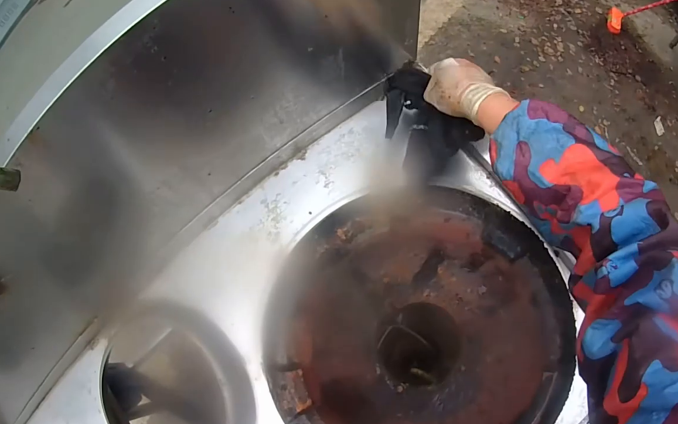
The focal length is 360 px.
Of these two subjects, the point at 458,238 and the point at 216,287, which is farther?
the point at 216,287

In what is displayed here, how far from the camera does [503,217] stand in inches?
15.38

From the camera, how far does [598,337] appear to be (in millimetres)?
192

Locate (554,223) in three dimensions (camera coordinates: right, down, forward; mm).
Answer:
(193, 5, 280)

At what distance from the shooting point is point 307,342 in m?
0.42

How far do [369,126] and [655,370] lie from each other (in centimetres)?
50.3

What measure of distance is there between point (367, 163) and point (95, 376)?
0.62m

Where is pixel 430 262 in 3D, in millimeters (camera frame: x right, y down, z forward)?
(129, 70, 488)

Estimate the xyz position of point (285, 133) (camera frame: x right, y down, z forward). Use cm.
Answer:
(-7.6, -11.3, 49.9)

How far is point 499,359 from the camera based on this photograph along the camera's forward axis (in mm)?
427

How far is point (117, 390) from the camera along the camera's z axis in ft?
1.68

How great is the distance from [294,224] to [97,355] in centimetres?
44.8

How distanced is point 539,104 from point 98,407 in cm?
80.4

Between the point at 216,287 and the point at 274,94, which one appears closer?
the point at 274,94

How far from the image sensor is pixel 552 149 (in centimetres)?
28.1

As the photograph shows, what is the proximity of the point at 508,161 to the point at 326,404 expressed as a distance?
0.36 metres

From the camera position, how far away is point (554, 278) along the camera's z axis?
14.73 inches

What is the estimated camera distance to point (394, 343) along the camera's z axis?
3.271 feet

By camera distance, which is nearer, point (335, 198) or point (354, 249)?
point (354, 249)

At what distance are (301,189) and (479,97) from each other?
0.30 metres

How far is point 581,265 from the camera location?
255 millimetres
